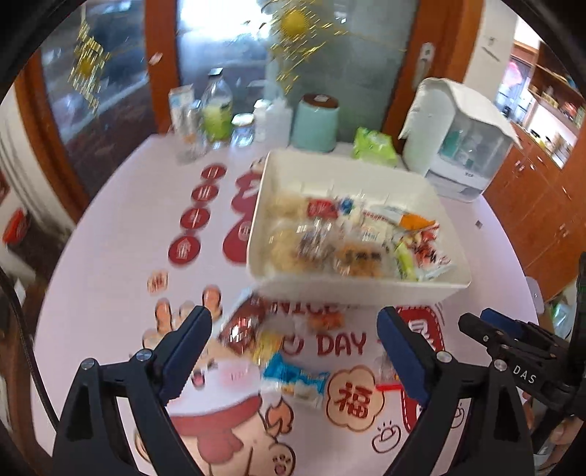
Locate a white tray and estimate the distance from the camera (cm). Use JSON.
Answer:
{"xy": [352, 289], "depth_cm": 24.9}

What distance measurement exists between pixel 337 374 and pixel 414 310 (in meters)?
0.160

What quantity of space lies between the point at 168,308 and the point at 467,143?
69.4 cm

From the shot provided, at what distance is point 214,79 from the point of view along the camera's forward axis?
1.234 ft

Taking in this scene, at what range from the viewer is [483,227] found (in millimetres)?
461

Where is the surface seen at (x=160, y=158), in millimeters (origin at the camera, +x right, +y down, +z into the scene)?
(-332, -229, 471)

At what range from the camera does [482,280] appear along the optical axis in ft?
1.168

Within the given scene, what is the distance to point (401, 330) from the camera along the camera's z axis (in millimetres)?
84

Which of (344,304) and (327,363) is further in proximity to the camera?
(344,304)

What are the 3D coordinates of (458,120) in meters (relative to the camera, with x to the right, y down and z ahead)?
(0.358, -0.274, 0.325)

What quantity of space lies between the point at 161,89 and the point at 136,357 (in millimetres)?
667

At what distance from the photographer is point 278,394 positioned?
0.745 feet

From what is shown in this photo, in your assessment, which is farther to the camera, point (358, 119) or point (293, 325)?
point (358, 119)

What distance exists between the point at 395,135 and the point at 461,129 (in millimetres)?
229

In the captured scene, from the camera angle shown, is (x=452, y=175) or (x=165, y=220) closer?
(x=165, y=220)

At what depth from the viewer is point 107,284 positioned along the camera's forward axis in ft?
0.895

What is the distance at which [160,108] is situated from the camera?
470 millimetres

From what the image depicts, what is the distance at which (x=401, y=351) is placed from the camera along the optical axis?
79 millimetres

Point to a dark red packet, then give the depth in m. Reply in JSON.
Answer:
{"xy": [242, 326], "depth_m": 0.256}
